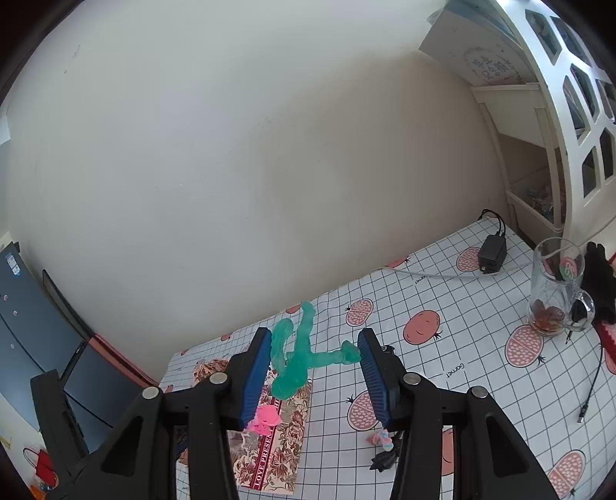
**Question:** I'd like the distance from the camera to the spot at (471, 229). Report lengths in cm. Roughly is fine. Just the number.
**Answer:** 45

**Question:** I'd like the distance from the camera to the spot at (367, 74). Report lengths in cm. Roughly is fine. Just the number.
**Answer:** 35

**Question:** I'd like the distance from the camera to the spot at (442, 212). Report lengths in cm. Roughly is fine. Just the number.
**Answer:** 51

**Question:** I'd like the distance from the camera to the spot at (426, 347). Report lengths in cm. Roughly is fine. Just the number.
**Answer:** 34

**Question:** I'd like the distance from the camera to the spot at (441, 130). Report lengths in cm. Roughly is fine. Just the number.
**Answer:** 40

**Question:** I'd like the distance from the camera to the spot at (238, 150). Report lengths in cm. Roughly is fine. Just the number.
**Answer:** 47

